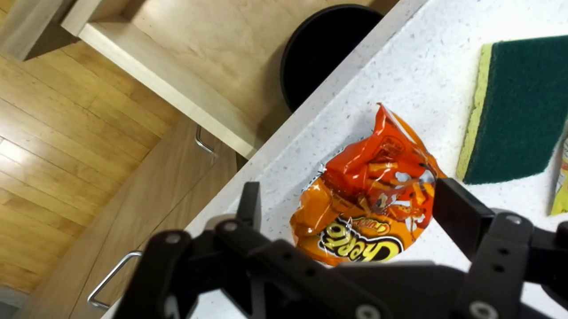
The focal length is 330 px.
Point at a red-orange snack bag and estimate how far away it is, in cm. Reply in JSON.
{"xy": [361, 217], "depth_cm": 22.6}
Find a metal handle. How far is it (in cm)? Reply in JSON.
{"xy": [103, 306], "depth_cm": 38.5}
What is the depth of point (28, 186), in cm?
110.3
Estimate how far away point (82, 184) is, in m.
1.116
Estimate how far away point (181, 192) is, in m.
0.490
